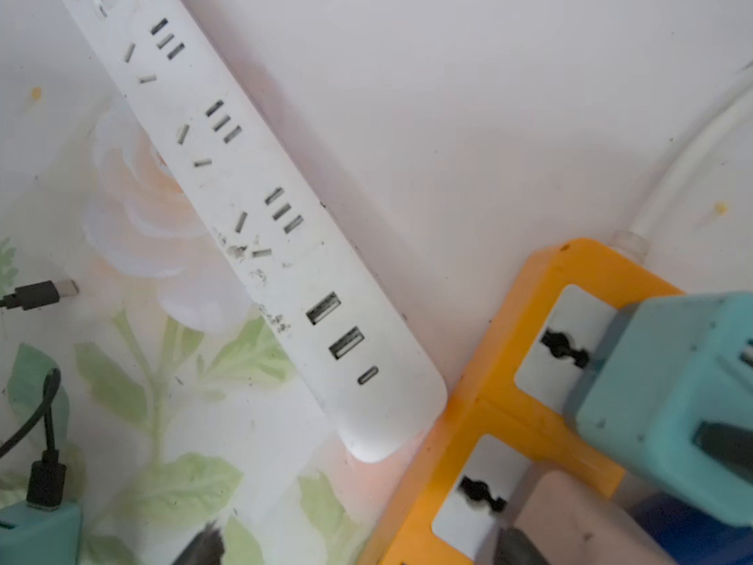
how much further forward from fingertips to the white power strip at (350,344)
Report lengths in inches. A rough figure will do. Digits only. 3
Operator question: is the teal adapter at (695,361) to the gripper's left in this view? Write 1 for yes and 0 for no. 0
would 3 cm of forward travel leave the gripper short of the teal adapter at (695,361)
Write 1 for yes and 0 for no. 0
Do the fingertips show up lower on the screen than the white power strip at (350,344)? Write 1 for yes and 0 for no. 1
